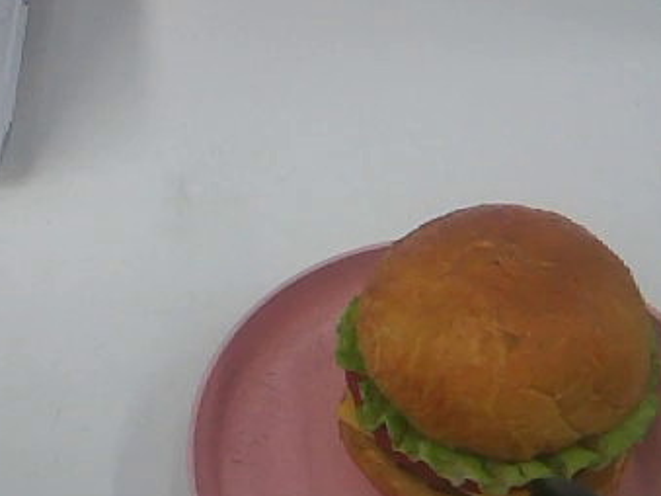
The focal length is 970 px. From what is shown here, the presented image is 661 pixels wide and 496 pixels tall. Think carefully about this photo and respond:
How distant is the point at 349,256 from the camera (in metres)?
0.437

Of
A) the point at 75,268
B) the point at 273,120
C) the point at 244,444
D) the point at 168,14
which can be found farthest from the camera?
the point at 168,14

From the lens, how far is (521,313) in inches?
12.65

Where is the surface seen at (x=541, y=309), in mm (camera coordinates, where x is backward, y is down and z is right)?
(-322, 20, 68)

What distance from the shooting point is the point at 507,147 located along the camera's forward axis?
52.8 centimetres

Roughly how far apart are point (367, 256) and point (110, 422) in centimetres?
13.5

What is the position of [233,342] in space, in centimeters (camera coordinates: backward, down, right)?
(-40.6, 4.0, -4.1)

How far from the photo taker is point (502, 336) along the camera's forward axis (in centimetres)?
31.8

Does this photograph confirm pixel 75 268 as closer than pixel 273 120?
Yes

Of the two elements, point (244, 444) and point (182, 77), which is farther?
point (182, 77)

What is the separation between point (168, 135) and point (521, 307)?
286 millimetres

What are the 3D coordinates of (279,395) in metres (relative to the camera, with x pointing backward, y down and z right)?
(-0.417, 0.063, -0.022)

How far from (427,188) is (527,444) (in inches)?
8.27

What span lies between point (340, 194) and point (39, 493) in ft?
0.702

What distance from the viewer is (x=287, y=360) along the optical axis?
42.5cm

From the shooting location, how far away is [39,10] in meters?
0.643

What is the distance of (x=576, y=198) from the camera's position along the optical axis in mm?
499

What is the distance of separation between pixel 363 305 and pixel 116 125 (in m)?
0.259

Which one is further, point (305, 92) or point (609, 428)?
point (305, 92)

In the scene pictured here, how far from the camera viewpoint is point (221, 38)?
2.008ft

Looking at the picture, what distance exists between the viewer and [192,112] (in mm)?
563

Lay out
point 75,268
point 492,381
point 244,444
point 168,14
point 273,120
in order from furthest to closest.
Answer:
point 168,14 → point 273,120 → point 75,268 → point 244,444 → point 492,381

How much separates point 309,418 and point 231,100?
0.229 m
